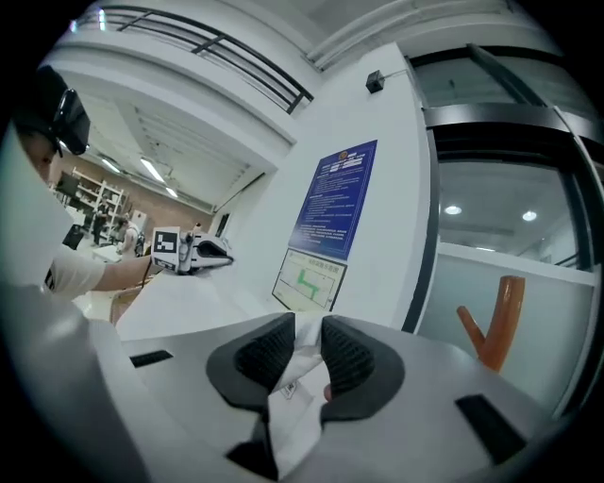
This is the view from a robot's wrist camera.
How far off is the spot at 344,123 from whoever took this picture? 640 millimeters.
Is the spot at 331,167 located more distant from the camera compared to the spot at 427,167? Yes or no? Yes.
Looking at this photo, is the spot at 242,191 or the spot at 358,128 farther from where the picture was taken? The spot at 242,191.
